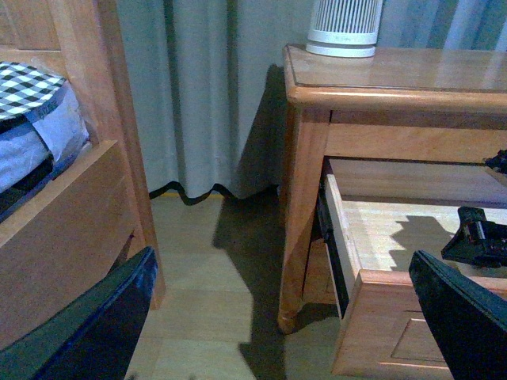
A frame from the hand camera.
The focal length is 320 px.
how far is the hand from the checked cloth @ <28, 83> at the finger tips 422 mm, roughly.
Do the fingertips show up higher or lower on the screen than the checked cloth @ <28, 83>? In the image, the fingertips appear lower than the checked cloth @ <28, 83>.
